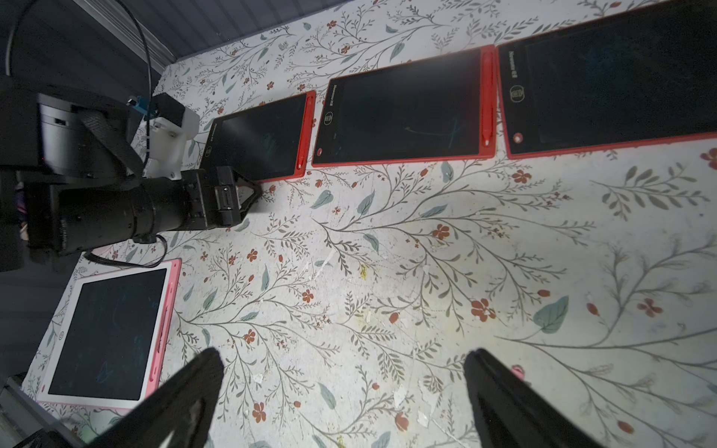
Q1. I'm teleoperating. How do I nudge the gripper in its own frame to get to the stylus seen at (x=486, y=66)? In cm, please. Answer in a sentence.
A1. The TCP reaches the stylus seen at (x=486, y=66) after a tool-frame translation of 15.8 centimeters right, 10.6 centimeters up and 27.2 centimeters forward.

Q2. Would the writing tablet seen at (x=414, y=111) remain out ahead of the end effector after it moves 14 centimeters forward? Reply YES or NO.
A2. YES

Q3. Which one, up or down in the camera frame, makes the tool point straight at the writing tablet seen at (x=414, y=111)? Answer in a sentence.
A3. To be aimed dead at the writing tablet seen at (x=414, y=111), I should move in my camera view up.

